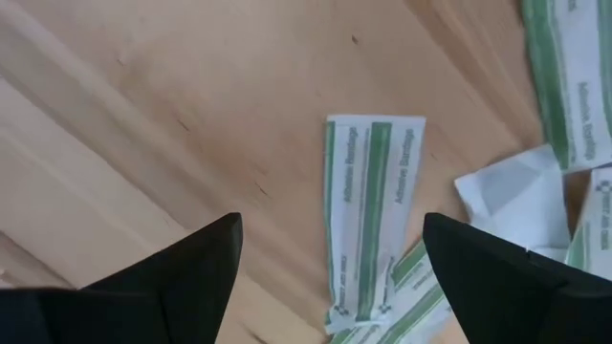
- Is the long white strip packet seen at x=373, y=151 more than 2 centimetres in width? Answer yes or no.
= yes
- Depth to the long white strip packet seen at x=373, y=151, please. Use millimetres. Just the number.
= 108
